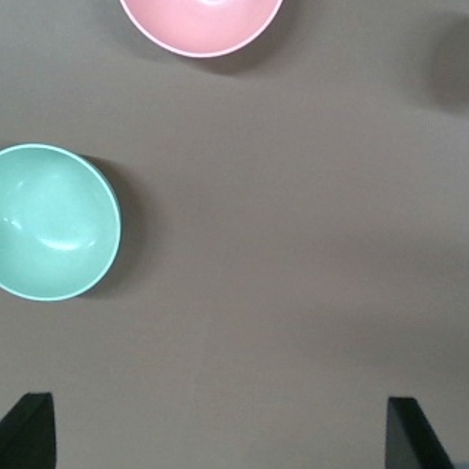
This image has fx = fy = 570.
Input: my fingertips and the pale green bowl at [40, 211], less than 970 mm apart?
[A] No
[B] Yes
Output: [B]
